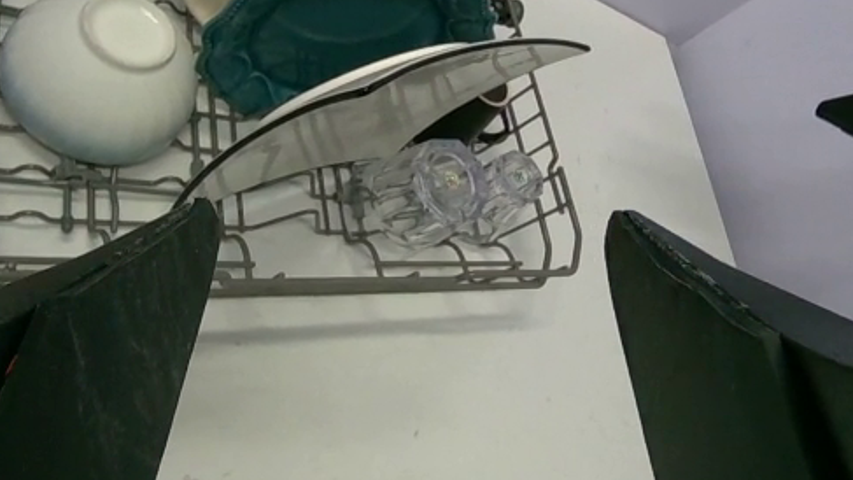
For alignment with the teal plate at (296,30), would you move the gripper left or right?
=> left
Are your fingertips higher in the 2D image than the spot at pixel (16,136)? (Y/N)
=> N
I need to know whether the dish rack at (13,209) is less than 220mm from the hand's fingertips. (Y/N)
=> N
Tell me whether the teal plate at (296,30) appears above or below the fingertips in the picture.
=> above
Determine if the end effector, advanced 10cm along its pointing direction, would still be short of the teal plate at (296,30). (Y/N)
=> Y
